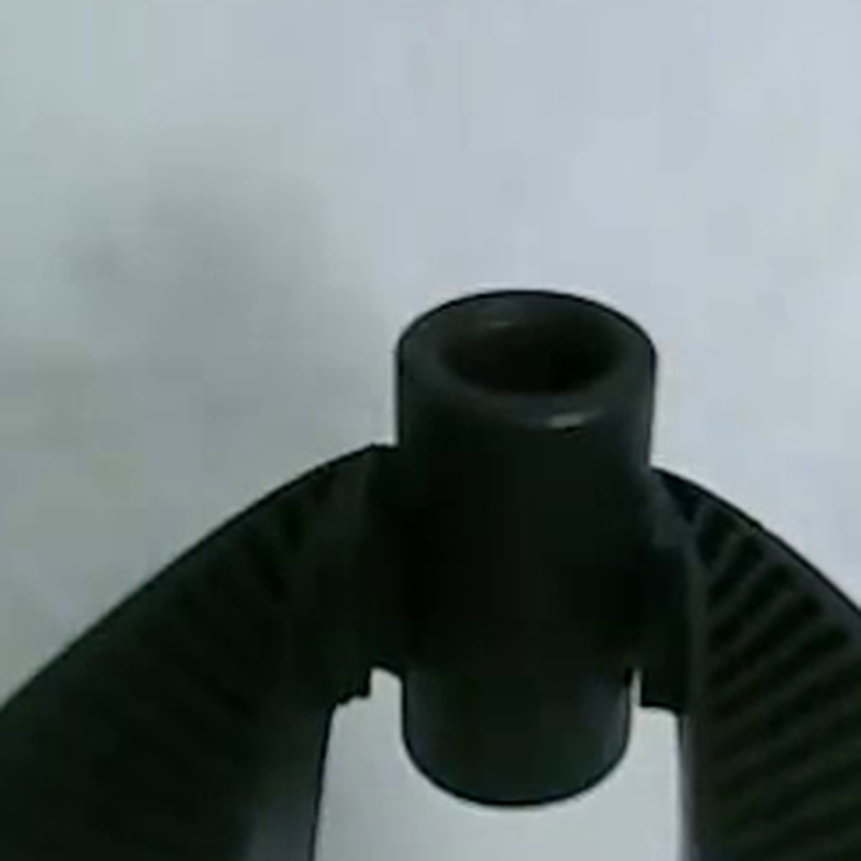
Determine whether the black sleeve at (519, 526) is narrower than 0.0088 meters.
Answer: No
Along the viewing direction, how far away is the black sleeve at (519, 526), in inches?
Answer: 4.6 inches, roughly.
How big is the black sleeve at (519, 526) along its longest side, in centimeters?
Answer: Roughly 4.3 centimeters.
